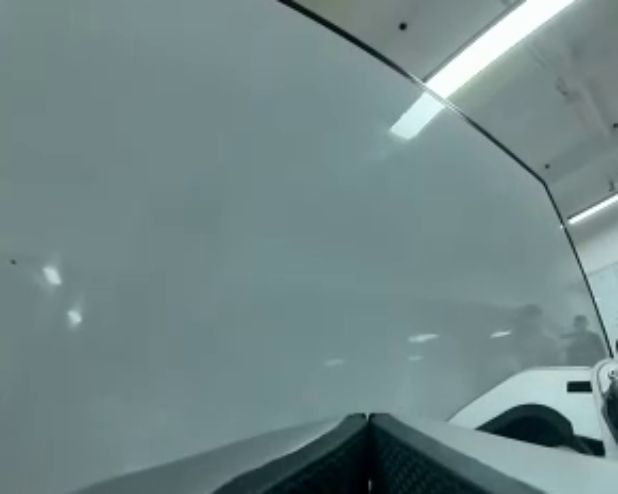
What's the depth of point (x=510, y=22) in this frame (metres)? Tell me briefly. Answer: The distance from the camera to point (x=510, y=22) is 1.237m.
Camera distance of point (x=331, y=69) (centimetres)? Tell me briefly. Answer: Along the camera's viewing axis, point (x=331, y=69) is 35.6cm out.
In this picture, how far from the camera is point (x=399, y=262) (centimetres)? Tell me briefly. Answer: Point (x=399, y=262) lies at roughly 27.5cm from the camera.
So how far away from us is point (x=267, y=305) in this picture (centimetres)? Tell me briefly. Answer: The estimated depth of point (x=267, y=305) from the camera is 19.5cm.
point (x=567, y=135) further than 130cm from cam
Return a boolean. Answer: True
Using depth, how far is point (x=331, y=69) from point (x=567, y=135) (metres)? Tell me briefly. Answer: The real-world distance between point (x=331, y=69) and point (x=567, y=135) is approximately 4.110m.
